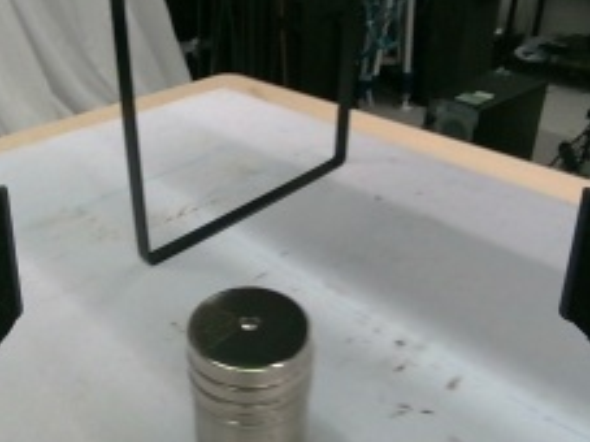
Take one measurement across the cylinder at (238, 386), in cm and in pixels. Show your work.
True span ≈ 3.8 cm
Edges: (191, 386), (310, 386)
Apparent span = 310 − 191 = 119 px
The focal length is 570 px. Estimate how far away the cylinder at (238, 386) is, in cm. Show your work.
Depth = focal length × true span ÷ apparent span = 570 × 3.8 ÷ 119 = 18.2 cm
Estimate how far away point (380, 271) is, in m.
0.334
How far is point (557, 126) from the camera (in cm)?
230.1
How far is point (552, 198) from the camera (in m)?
0.410
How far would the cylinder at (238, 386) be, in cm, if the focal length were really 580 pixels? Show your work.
Depth = focal length × true span ÷ apparent span = 580 × 3.8 ÷ 119 = 18.5 cm
